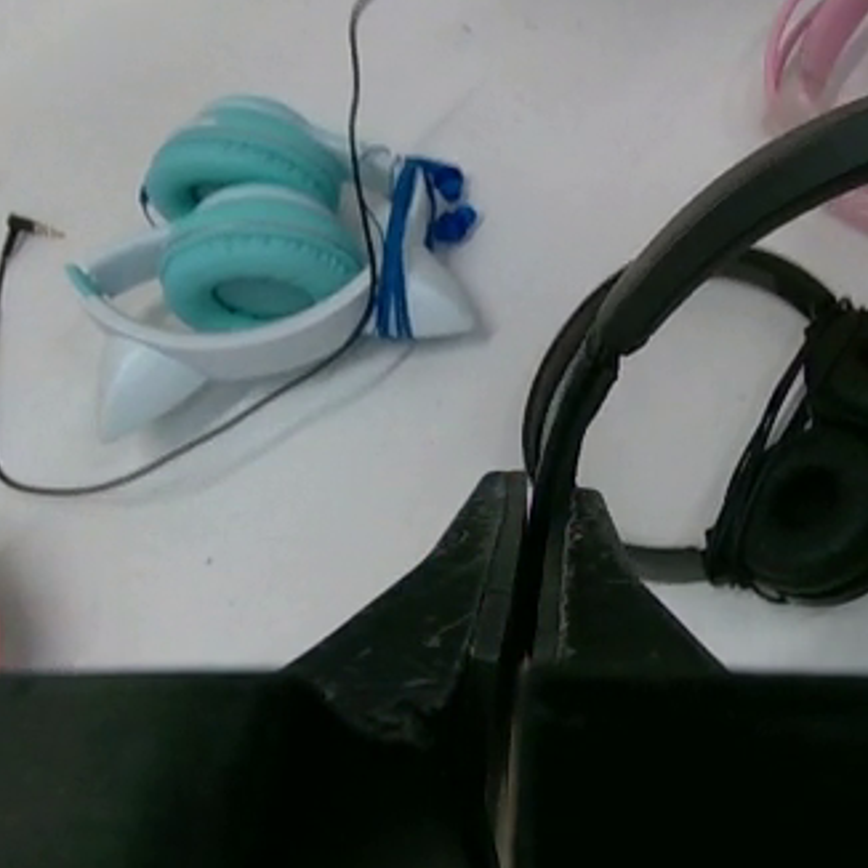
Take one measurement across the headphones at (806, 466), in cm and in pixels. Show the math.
True size ≈ 12.5 cm
Edge pixels: (766, 594), (857, 310)
Apparent size = √((857 − 766)² + (594 − 310)²) = 298 px
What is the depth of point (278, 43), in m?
0.611
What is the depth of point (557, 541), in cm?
11.6
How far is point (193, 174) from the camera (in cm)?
47.6
